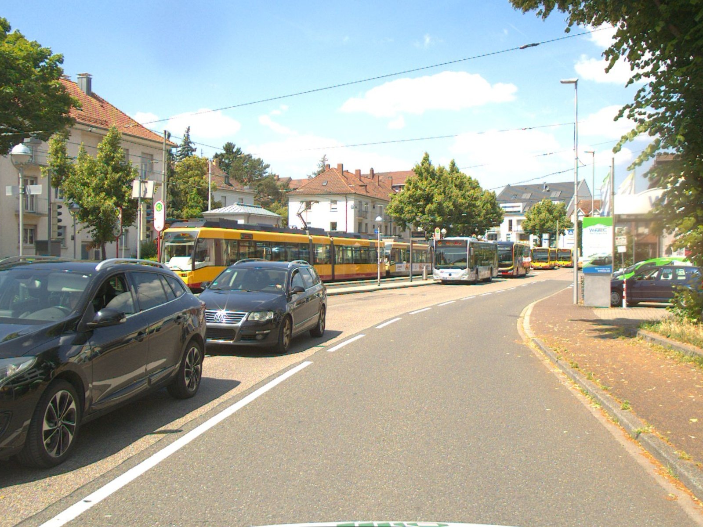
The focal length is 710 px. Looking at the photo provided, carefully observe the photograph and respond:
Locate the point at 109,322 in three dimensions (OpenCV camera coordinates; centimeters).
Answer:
(-203, 47, 594)

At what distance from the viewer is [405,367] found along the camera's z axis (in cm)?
1034

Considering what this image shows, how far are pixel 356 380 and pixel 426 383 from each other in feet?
2.99

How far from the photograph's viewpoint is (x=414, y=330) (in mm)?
16109

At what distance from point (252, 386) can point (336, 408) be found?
1.55 meters

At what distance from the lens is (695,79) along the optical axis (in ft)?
42.2

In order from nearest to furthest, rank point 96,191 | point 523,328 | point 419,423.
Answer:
1. point 419,423
2. point 523,328
3. point 96,191

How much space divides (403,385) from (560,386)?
80.3 inches

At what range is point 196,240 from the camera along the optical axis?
3289 cm

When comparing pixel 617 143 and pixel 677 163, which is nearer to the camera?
pixel 617 143

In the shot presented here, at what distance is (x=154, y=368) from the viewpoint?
691 centimetres

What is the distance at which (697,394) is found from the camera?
801cm

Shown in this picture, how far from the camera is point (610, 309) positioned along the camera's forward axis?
77.7 feet

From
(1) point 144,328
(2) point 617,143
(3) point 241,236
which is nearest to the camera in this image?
(1) point 144,328

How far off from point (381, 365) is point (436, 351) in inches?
82.8

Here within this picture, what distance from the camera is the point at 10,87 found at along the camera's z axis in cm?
2461

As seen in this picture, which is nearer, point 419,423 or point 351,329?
point 419,423

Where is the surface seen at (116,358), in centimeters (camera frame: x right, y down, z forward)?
(-201, 77, 607)

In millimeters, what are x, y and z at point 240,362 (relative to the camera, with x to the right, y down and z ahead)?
(-1659, 1412, 10684)

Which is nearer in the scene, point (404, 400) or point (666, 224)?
point (404, 400)

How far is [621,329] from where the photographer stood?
15.5 metres

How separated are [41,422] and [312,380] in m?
4.38

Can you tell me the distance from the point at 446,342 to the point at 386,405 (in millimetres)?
6384
